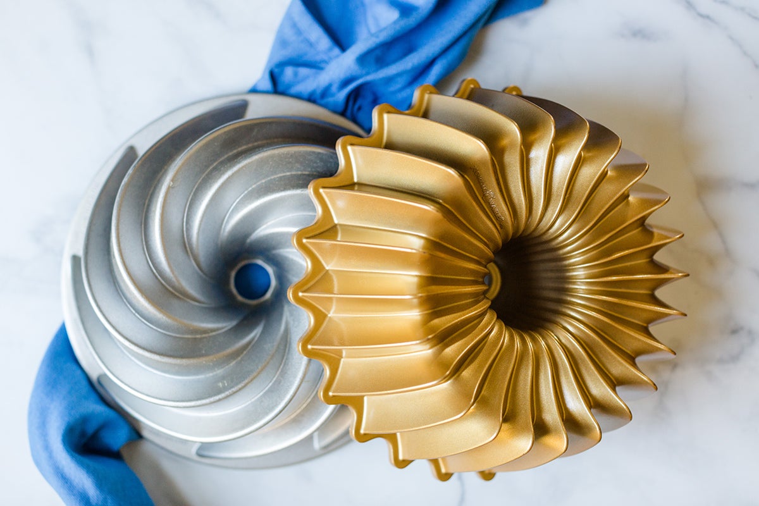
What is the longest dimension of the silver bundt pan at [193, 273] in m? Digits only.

0.262

